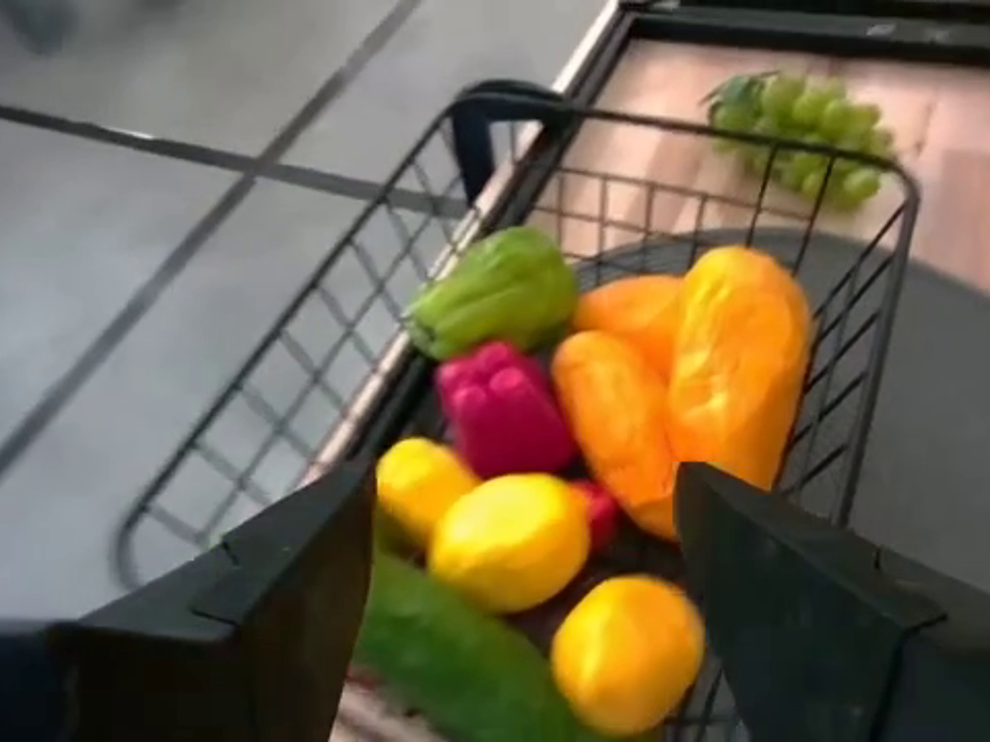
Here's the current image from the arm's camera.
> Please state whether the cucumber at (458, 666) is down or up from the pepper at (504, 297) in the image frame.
Down
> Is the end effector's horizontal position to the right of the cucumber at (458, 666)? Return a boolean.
True
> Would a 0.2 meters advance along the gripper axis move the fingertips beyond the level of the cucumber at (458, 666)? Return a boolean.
True
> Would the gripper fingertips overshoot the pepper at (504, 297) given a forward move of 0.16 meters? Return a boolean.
False
